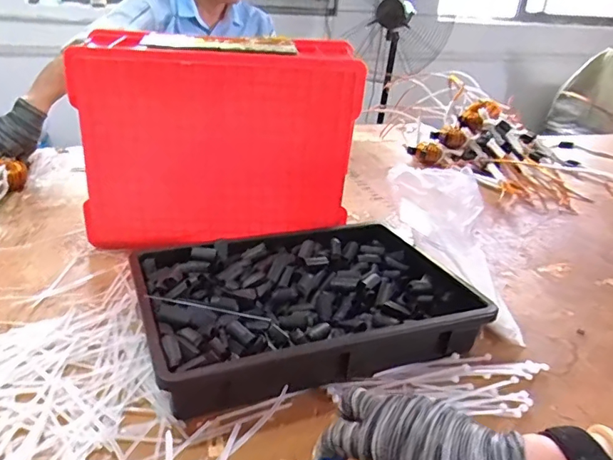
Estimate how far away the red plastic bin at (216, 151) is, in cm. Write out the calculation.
Opposite edges: (67, 92), (365, 92)
Actual size ≈ 44.7 cm
Size in pixels = 365 − 67 = 298 px
Focal length ≈ 490 px
Distance from the camera = focal length × actual size ÷ size in pixels = 490 × 44.7 ÷ 298 = 73.5 cm
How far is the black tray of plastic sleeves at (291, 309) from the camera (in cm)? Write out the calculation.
Opposite edges: (155, 380), (492, 302)
Actual size ≈ 40.8 cm
Size in pixels = √((492 − 155)² + (380 − 302)²) = 346 px
Distance from the camera = focal length × actual size ÷ size in pixels = 490 × 40.8 ÷ 346 = 57.8 cm
